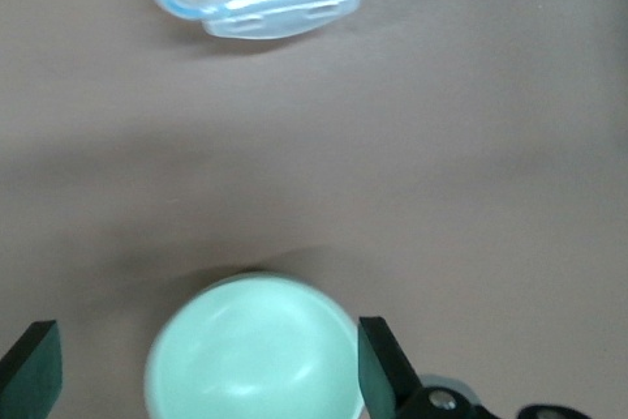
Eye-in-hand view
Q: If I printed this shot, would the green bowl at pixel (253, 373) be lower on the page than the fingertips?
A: Yes.
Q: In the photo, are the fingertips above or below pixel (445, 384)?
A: The fingertips appear above pixel (445, 384) in the photo.
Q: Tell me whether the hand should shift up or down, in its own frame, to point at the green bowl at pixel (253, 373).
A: The gripper should go down.
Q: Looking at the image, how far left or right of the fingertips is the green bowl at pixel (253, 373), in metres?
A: It comes to 0.020 metres to the right.
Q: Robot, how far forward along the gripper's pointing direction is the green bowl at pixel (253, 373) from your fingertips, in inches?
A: Looks like 6.7 inches.
